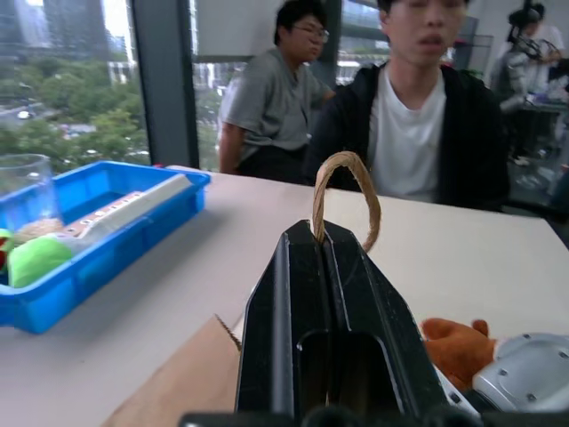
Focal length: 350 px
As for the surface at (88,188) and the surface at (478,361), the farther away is the surface at (88,188).
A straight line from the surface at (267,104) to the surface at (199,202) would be 86cm long.
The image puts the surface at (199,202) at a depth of 57cm.
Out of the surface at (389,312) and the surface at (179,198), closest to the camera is the surface at (389,312).
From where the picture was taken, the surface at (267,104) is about 133cm away.
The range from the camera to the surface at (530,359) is 21cm.
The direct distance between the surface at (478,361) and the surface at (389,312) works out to 26cm.
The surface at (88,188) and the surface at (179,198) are 20cm apart.
